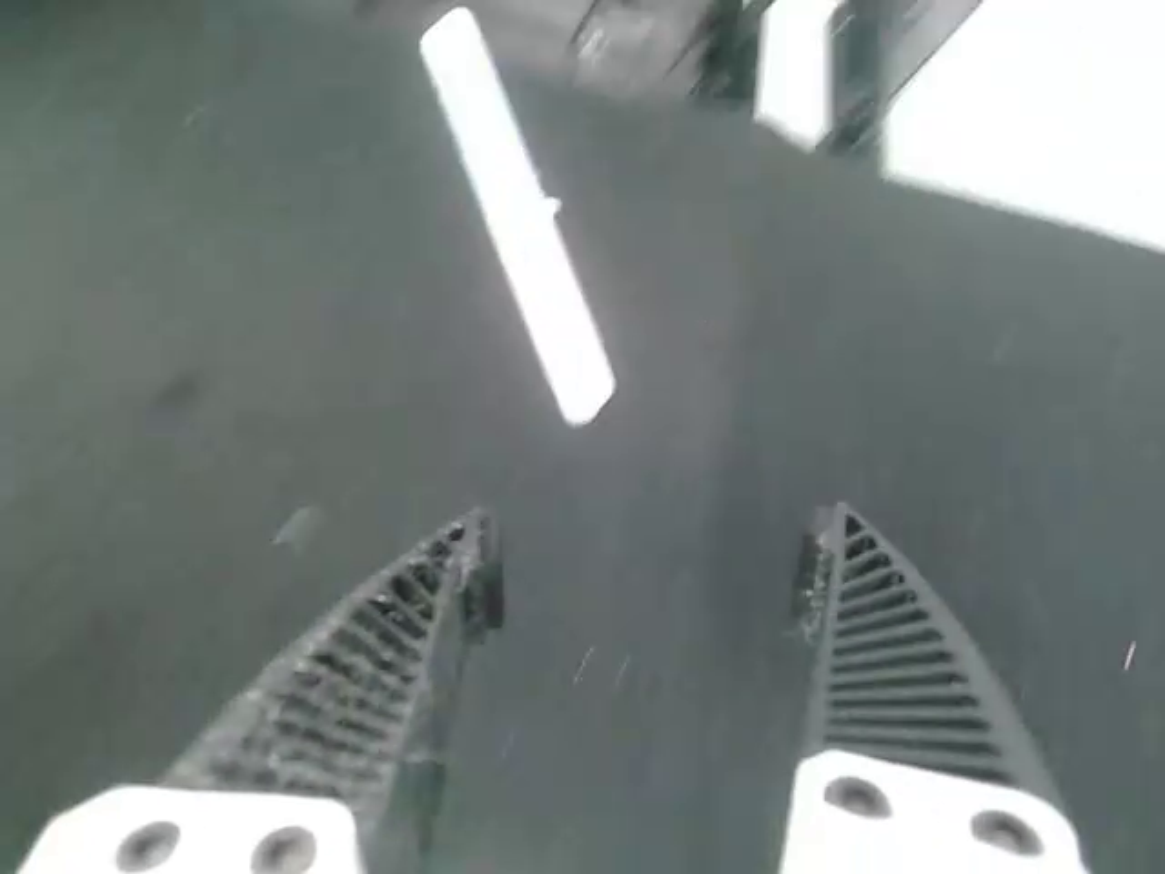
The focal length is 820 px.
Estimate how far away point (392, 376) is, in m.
0.245
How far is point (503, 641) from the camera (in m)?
0.229
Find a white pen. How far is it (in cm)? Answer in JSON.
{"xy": [519, 219], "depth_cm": 26.6}
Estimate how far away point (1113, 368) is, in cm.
29.1
